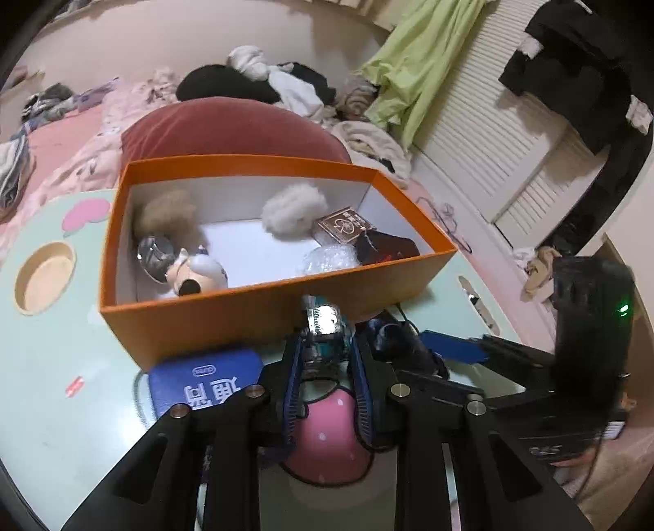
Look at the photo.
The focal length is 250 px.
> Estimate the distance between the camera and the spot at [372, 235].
About 21.8 centimeters
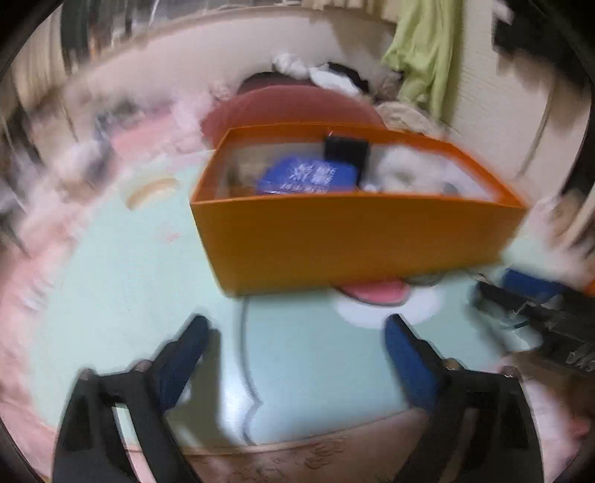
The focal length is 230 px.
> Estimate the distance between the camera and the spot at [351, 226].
About 10.2 centimeters
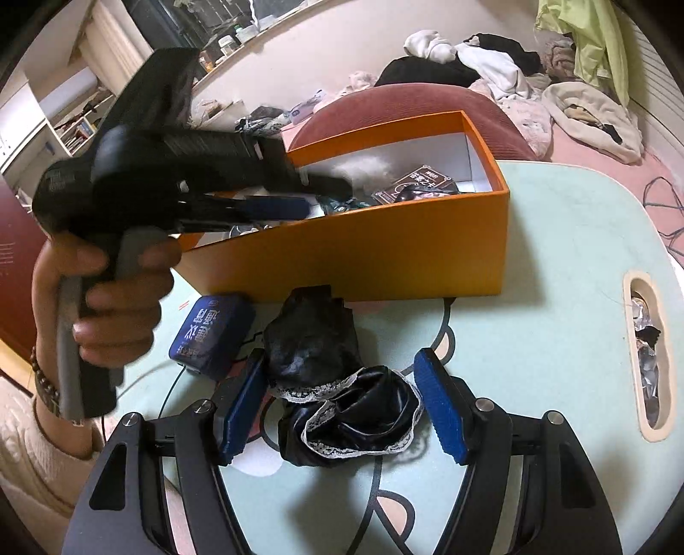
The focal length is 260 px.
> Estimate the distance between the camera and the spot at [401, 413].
About 9.5 centimeters
